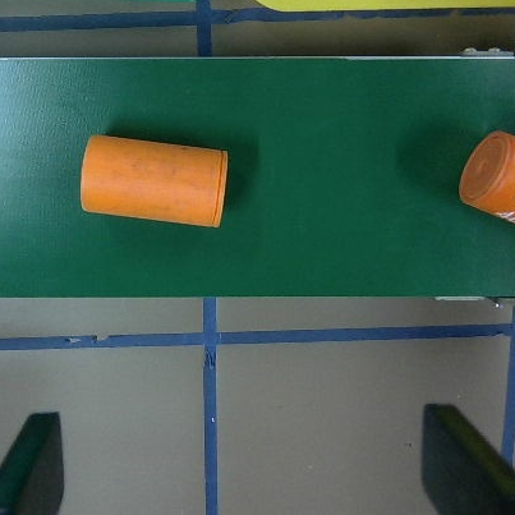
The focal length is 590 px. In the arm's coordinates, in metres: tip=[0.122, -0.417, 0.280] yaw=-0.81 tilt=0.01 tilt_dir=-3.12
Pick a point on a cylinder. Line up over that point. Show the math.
Cylinder: pixel (138, 179)
Where the gripper would land: (216, 259)
Error right in the picture ~ -0.043 m
Error up in the picture ~ 0.055 m
Picture right, in the arm's axes = (cos(yaw), sin(yaw)) = (cos(-0.81), sin(-0.81)) = (0.689, -0.724)
Picture up, in the arm's axes = (-sin(yaw), cos(yaw)) = (0.724, 0.689)
Move = error right * picture right + error up * picture up = -0.043 * (0.689, -0.724) + 0.055 * (0.724, 0.689) = (0.010, 0.069) m
Target = tip + move = (0.122, -0.417) + (0.010, 0.069) = (0.132, -0.348) m
Length of the move = sqrt(0.010**2 + 0.069**2) = 0.070 m
Lined up already (within 0.02 m)? 0.070 >= 0.02, so no
